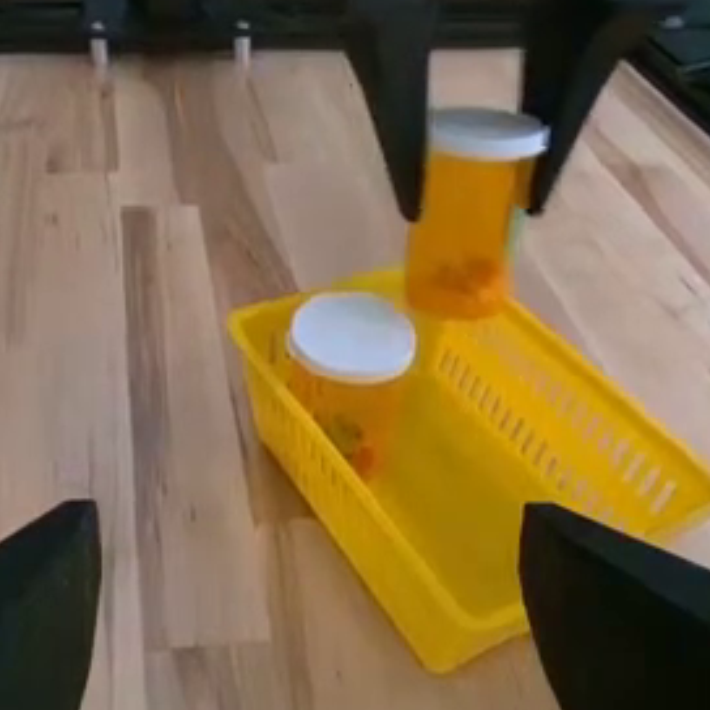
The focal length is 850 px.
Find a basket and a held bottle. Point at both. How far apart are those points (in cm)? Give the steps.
Basket: pixel (458, 497), depth ≈ 33.8 cm
Held bottle: pixel (468, 212), depth ≈ 28.0 cm
Gap in the image plane ≈ 10.2 cm
Depth gap = 33.8 - 28.0 = 5.8 cm
Total distance = √(gap in the image plane² + depth gap²) = √(10.2² + 5.8²) = 11.7 cm
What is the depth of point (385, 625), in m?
0.295
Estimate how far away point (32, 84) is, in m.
0.598
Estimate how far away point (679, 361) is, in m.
0.406
